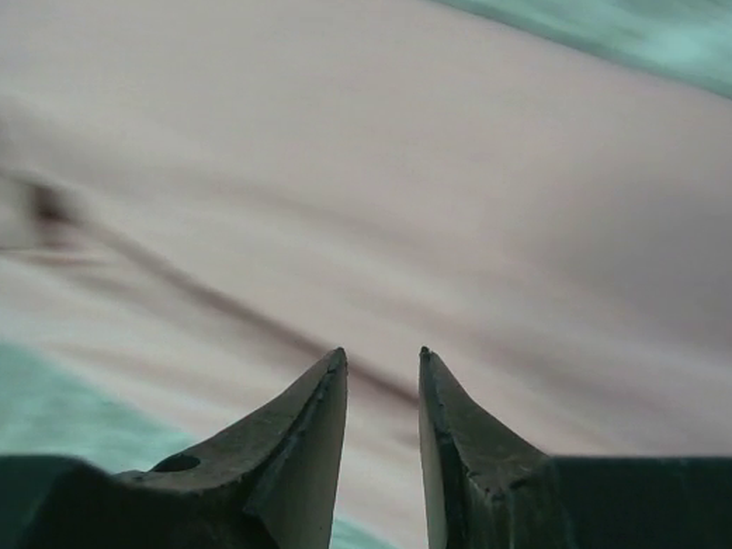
**Question:** Along the viewing direction, how far away is the cloth @ [502, 200] (cm)? A rough figure will do. Reply in plain English.
**Answer:** The z-distance from the camera to the cloth @ [502, 200] is 18 cm.

**Question:** How far into the scene is the spot at [148, 438], counting from the camera (cm)? A rough figure will do. Reply in plain English.
**Answer:** The spot at [148, 438] sits 33 cm from the camera.

**Question:** How much distance separates the camera from the spot at [354, 312] (cm)? A rough figure will do. Reply in plain English.
**Answer:** From the viewpoint of this photo, the spot at [354, 312] is 23 cm away.

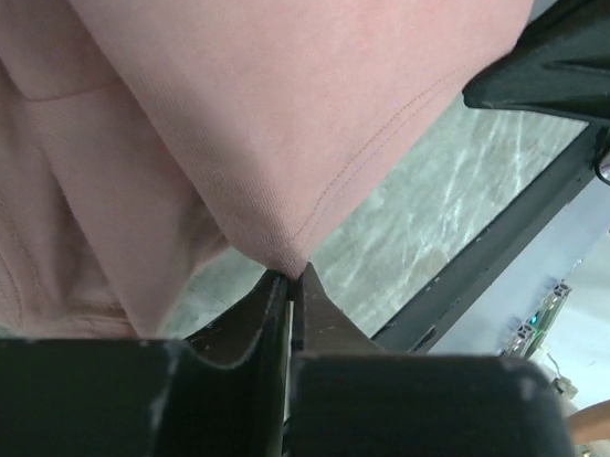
**Question:** Along the viewing direction, how far away is the hemmed pink cloth @ [292, 116] (cm)? A rough figure will do. Reply in plain English.
**Answer:** The z-distance from the camera to the hemmed pink cloth @ [292, 116] is 13 cm.

**Question:** How far into the scene is the spot at [19, 166], counting from the camera (cm)? A rough figure will do. Reply in plain English.
**Answer:** The spot at [19, 166] sits 10 cm from the camera.

**Question:** How much distance separates the camera from the spot at [590, 361] (cm)? A rough figure will do. Reply in plain English.
**Answer:** From the viewpoint of this photo, the spot at [590, 361] is 141 cm away.

